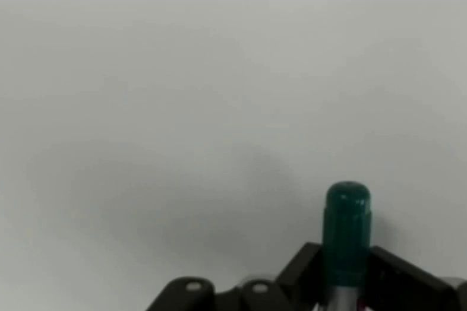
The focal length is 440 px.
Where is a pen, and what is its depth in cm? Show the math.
Location: (346, 232)
Endpoints: (324, 269), (365, 271)
Apparent size = sqrt((365 - 324)^2 + (271 - 269)^2) = 41 px
Physical size: about 1.4 cm
Depth = focal length * physical size / apparent size = 440 * 1.4 / 41 = 15.0 cm
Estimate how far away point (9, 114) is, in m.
0.187
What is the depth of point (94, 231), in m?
0.194
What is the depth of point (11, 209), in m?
0.195
